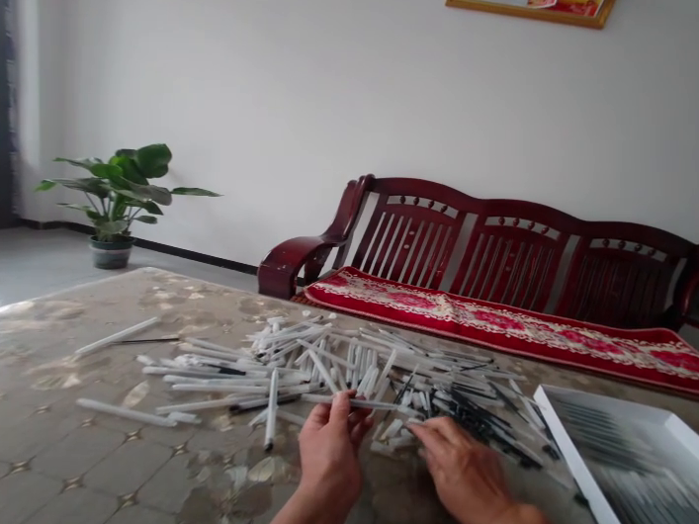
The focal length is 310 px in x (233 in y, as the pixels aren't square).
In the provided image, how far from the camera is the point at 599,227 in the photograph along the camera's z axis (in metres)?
1.285

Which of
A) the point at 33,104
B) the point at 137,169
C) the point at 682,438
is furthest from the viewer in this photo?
the point at 33,104

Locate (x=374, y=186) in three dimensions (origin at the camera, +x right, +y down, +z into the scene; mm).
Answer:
(124, -484, 1461)

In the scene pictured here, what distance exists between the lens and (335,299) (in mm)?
1098

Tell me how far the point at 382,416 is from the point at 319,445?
158 mm

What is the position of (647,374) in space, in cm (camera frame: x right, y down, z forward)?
(95.2, 48.1, 89.9)

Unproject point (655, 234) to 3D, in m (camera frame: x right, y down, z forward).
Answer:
(1.441, -0.165, 1.240)

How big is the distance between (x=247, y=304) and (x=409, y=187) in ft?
3.440

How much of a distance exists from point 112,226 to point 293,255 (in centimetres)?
100.9

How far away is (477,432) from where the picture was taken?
46.4 cm

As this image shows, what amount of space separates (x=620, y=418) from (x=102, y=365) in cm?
83.9

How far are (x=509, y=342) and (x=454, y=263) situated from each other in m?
0.566

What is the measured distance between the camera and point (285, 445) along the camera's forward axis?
42.1cm

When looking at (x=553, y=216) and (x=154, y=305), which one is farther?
(x=553, y=216)

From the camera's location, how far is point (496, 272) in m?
1.396

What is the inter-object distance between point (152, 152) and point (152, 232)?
22.01 inches

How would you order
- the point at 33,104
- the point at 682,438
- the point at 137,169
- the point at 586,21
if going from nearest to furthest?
the point at 682,438
the point at 586,21
the point at 137,169
the point at 33,104

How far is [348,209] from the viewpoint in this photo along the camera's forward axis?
4.915 feet

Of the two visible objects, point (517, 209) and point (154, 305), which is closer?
point (154, 305)

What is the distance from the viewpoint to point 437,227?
1441mm

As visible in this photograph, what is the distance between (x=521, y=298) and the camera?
138.0 centimetres

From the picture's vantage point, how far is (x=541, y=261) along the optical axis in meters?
1.358

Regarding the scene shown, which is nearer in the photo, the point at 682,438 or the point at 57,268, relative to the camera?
the point at 682,438
